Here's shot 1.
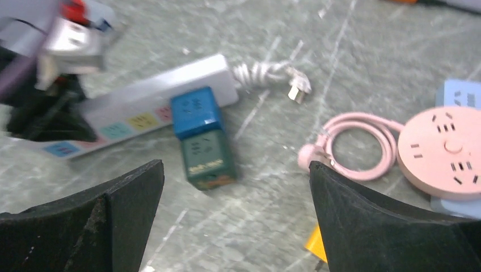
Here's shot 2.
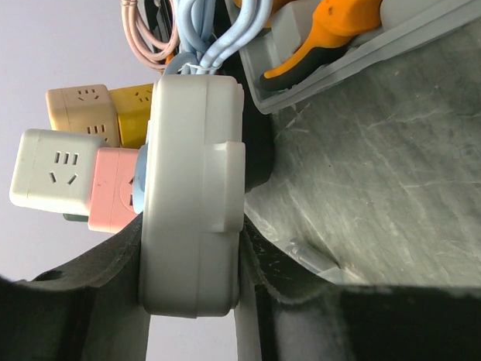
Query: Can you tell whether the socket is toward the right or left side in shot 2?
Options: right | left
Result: left
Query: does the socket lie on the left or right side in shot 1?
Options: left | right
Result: left
